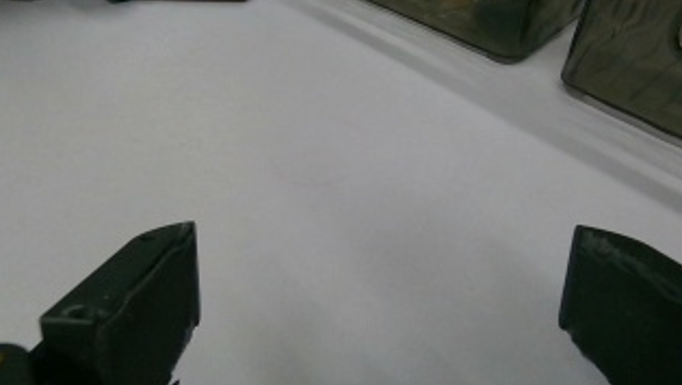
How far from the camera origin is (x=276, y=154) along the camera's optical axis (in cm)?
19.1

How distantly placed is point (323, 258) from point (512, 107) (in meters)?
0.104

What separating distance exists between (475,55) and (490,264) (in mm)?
117

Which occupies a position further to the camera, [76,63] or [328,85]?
[76,63]

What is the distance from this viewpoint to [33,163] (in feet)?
0.664

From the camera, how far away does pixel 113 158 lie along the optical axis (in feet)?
0.655

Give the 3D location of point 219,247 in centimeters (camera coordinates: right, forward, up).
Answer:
(-4.2, 16.3, -1.9)

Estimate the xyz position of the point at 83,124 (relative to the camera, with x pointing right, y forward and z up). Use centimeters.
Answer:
(-12.0, 21.8, 3.2)

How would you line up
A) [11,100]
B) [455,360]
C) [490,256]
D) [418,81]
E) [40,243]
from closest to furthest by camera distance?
1. [455,360]
2. [490,256]
3. [40,243]
4. [418,81]
5. [11,100]

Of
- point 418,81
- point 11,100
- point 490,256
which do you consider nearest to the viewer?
point 490,256

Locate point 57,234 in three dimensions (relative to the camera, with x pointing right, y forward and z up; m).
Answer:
(-0.107, 0.174, -0.016)

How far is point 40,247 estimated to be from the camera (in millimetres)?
170

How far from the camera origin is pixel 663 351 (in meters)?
0.070

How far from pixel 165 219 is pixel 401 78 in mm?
119

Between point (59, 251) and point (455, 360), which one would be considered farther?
point (59, 251)

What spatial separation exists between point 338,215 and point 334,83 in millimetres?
79

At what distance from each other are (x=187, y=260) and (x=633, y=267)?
76 millimetres

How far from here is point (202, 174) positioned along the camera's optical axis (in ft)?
0.616

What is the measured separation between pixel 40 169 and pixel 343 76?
13.9 cm

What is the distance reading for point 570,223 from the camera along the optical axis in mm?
156

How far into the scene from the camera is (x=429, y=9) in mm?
234

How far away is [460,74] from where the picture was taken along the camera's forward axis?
0.706 feet

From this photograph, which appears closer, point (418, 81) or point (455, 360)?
point (455, 360)
